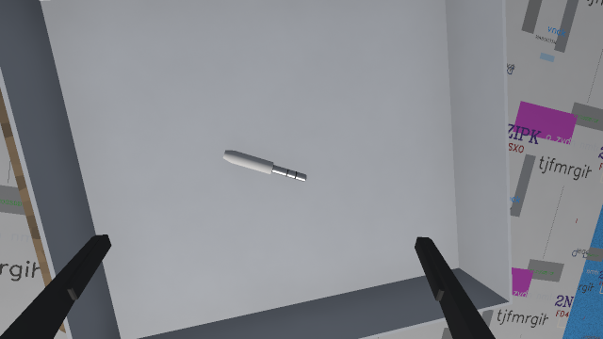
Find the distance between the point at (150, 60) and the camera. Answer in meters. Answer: 0.259 meters
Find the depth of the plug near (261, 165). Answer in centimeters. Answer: 27.6 centimeters
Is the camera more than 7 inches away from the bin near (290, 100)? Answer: yes
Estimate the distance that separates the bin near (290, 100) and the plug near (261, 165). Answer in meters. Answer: 0.058 meters
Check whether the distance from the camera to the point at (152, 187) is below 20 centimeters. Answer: no
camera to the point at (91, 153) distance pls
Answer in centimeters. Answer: 26.1 centimeters
